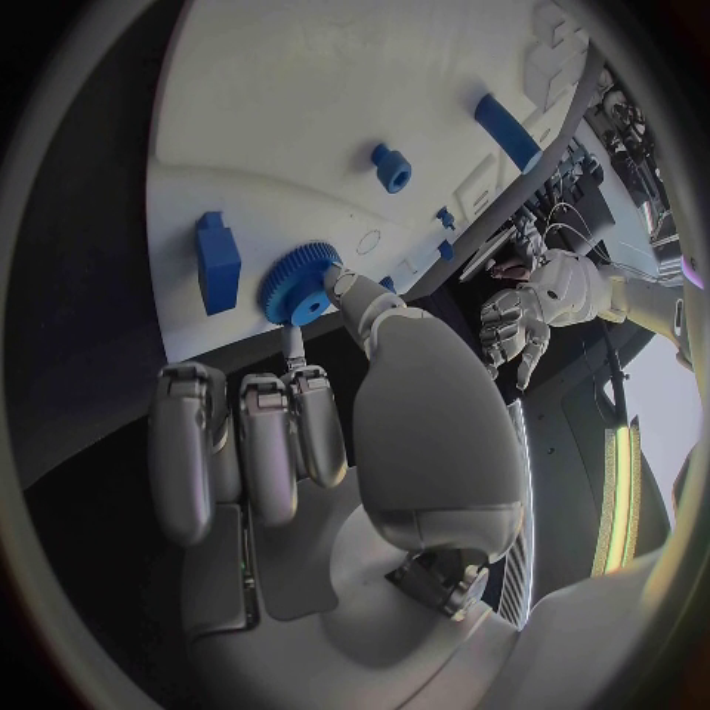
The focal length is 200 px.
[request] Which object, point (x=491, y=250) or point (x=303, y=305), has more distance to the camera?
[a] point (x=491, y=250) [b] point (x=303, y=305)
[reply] a
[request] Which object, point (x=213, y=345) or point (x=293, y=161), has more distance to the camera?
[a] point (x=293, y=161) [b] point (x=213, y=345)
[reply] b
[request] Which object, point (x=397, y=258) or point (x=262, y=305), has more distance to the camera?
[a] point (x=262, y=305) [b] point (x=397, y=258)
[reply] b
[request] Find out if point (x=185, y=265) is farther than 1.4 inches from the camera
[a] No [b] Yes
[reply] b
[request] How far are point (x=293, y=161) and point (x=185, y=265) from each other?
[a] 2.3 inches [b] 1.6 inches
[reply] a
